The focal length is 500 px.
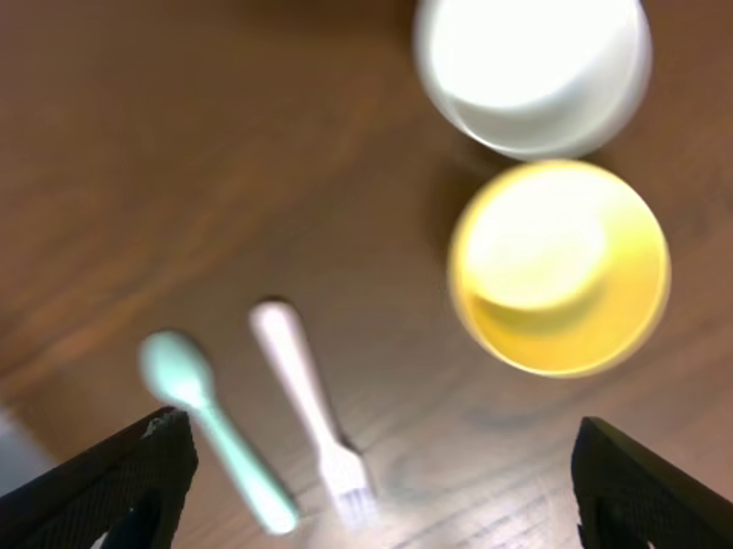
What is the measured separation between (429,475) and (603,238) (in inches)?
7.58

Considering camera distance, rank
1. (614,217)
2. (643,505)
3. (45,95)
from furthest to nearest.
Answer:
(45,95)
(614,217)
(643,505)

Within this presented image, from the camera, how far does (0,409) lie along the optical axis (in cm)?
33.7

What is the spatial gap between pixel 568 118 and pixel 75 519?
1.041ft

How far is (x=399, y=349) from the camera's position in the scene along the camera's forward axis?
1.066ft

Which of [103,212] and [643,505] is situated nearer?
[643,505]

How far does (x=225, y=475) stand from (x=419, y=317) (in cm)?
16.9

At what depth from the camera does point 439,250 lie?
318mm

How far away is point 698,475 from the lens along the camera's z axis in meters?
0.325

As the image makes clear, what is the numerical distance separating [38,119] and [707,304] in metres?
0.449

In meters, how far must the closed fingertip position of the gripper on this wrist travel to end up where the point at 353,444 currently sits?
0.249

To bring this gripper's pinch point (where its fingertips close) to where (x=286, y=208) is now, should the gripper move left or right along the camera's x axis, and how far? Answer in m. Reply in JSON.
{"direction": "left", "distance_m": 0.053}

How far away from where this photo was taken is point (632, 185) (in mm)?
311

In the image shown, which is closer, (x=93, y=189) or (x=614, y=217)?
(x=614, y=217)

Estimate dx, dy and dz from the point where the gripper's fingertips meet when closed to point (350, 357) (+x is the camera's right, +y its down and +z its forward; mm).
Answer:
(-12, 20, 231)

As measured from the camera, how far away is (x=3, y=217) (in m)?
0.326

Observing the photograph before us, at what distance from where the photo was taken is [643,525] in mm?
70

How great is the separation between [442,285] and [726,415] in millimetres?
208

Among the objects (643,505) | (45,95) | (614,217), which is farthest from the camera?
(45,95)

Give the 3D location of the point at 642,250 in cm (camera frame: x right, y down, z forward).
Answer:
(16.3, -1.4, 28.9)

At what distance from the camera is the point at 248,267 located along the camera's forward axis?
32.4 centimetres

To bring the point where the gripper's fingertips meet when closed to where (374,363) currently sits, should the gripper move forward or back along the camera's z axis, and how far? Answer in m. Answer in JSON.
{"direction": "forward", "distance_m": 0.231}

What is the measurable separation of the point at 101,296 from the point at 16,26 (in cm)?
18.0

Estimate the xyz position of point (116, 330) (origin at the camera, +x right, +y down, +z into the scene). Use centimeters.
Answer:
(-16.5, 3.7, 33.0)

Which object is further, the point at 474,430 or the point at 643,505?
the point at 474,430

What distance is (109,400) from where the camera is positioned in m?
0.334

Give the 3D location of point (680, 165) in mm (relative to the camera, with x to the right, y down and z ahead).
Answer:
(200, -69, 309)
